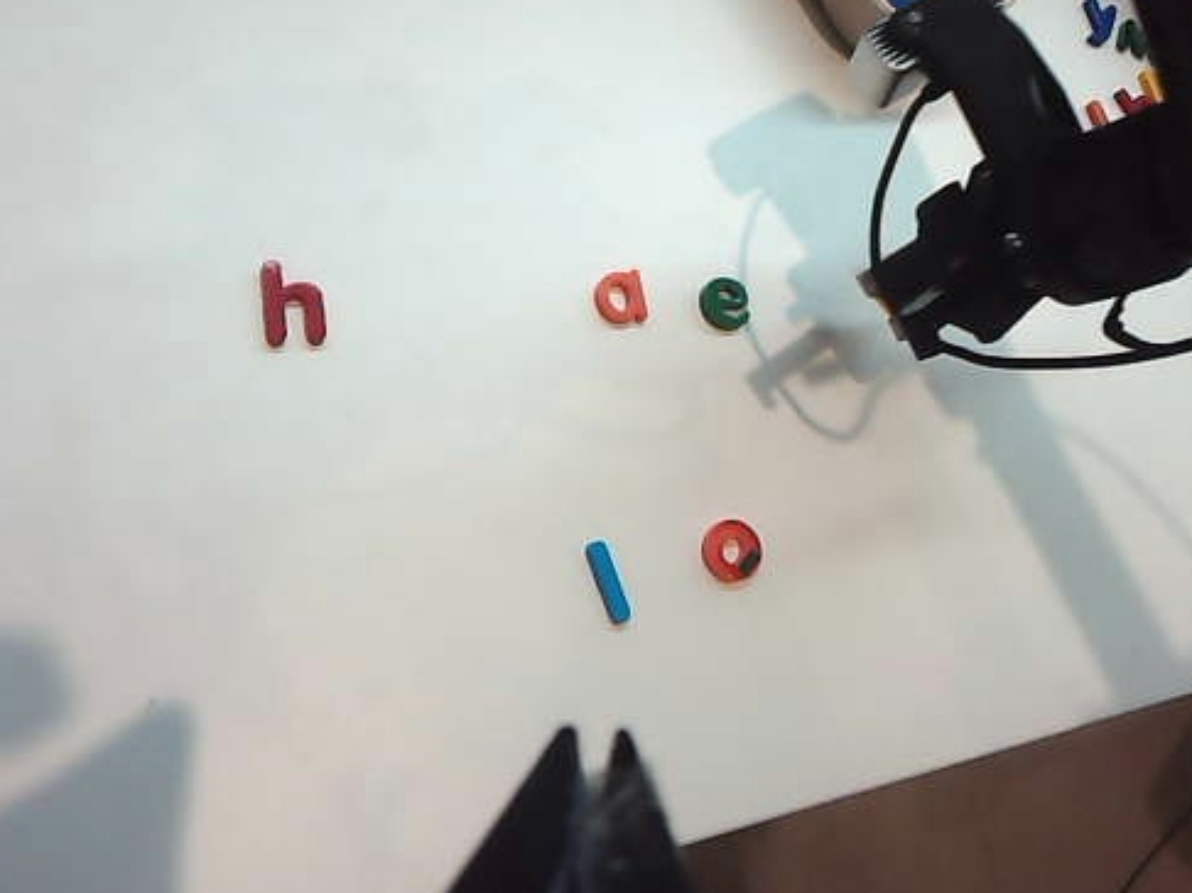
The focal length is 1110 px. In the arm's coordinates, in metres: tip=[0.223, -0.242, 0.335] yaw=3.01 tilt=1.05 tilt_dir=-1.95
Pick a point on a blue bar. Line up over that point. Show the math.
Blue bar: pixel (599, 555)
Spot straight below the gripper: (265, 870)
Error right in the image ≈ 0.099 m
Error up in the image ≈ 0.109 m
Image right, in the arm's axes = (cos(yaw), sin(yaw)) = (cos(3.01), sin(3.01)) = (-0.991, 0.131)
Image up, in the arm's axes = (-sin(yaw), cos(yaw)) = (-0.131, -0.991)
Move = error right × image right + error up × image up = 0.099 × (-0.991, 0.131) + 0.109 × (-0.131, -0.991) = (-0.112, -0.095) m
Target = tip + move = (0.223, -0.242) + (-0.112, -0.095) = (0.111, -0.337) m
Length of the move = √((-0.112)² + (-0.095)²) = 0.147 m
Lined up to begin with (within 0.02 m)? 0.147 ≥ 0.02, so no
